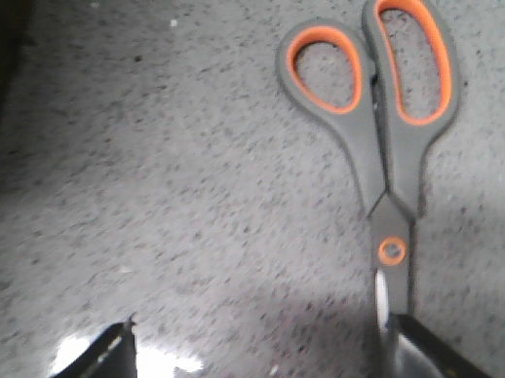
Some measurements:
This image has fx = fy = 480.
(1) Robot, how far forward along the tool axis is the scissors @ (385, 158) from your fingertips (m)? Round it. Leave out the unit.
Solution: 0.11
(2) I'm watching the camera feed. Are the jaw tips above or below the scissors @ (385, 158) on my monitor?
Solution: below
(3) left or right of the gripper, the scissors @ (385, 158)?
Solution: right
